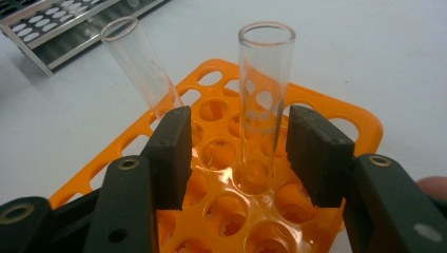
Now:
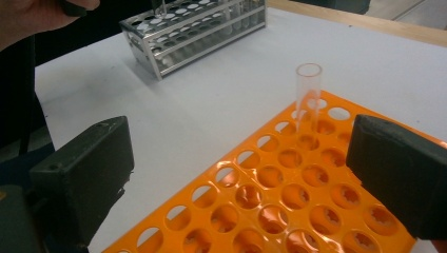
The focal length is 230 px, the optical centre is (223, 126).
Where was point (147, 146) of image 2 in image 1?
[20, 166]
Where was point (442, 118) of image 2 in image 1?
[371, 74]
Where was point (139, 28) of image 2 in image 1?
out of view
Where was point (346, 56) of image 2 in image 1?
[270, 15]
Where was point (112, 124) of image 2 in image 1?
on the gripper
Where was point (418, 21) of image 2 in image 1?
out of view
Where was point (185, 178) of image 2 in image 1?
hidden
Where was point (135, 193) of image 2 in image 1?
out of view
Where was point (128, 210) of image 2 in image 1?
out of view
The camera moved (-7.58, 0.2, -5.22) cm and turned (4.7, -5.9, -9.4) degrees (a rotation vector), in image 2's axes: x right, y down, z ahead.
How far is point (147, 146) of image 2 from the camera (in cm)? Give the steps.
Match in image 1: (20, 166)
Lens distortion: small
Corrected for the turn = (20, 166) rotated by (-4.7, 5.9, 9.4) degrees = (52, 152)
Parallax in x = 52 − 147 = -95 px
Pixels from centre = 52 − 223 = -171 px
Depth = (focal length × move right − pixels from centre × move ahead) ÷ parallax = (230 × (-7.58) − (-171) × (-5.22)) ÷ (-95) = (-1743.4 − 892.62) ÷ (-95) = -2636.02 ÷ (-95) = 27.7 cm
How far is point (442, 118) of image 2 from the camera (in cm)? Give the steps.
Match in image 1: (371, 74)
Lens distortion: small
Corrected for the turn = (371, 74) rotated by (-4.7, 5.9, 9.4) degrees = (411, 119)
Parallax in x = 411 − 442 = -31 px
Pixels from centre = 411 − 223 = 188 px
Depth = (focal length × move right − pixels from centre × move ahead) ÷ parallax = (230 × (-7.58) − 188 × (-5.22)) ÷ (-31) = (-1743.4 − (-981.36)) ÷ (-31) = -762.04 ÷ (-31) = 24.6 cm
